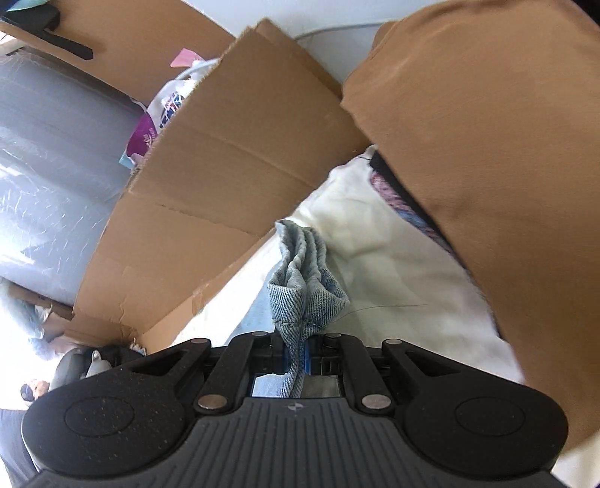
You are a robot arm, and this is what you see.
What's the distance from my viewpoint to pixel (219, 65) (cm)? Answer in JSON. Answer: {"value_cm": 18.3}
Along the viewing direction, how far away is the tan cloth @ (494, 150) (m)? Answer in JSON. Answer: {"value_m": 0.094}
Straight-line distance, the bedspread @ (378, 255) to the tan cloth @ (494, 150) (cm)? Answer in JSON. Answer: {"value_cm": 15.5}
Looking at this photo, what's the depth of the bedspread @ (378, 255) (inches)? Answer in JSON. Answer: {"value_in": 9.5}
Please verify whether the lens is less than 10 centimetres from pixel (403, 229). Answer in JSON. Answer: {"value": false}
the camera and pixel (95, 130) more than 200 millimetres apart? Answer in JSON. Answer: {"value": true}
